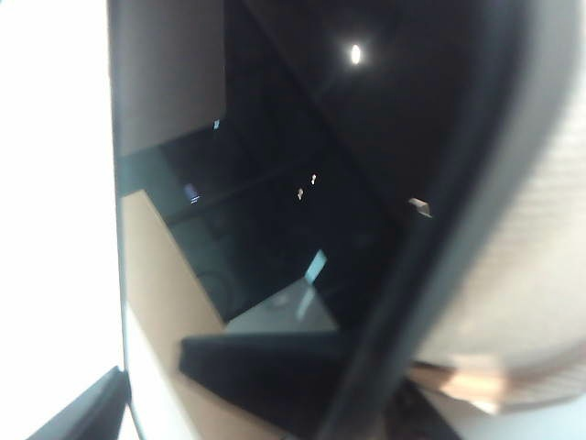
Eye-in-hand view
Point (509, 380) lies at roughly 0.081 m from the camera.
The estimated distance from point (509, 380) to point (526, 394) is 0.003 m.
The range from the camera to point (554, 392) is 0.076 m.
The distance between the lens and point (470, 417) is 0.086 m.
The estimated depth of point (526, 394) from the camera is 0.079 m.
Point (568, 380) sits 0.075 m from the camera.
